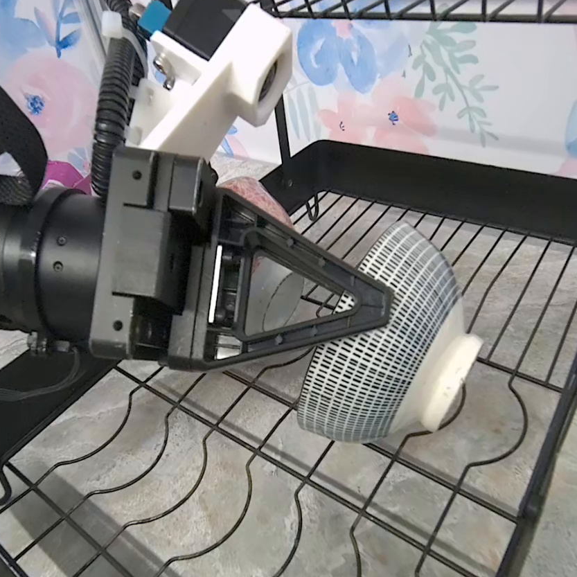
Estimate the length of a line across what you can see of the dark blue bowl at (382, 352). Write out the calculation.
True span ≈ 9.2 cm
Opposite edges: (351, 442), (446, 260)
Span in pixels = √((446 - 351)² + (442 - 260)²) = 205 px
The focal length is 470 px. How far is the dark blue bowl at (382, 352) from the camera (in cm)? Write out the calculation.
Depth = focal length × true span / span in pixels = 470 × 9.2 / 205 = 21.1 cm
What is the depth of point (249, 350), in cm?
18.5
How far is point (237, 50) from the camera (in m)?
0.184
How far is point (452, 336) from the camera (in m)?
0.219
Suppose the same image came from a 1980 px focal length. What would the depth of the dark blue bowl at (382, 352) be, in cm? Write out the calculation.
Depth = focal length × true span / span in pixels = 1980 × 9.2 / 205 = 88.9 cm
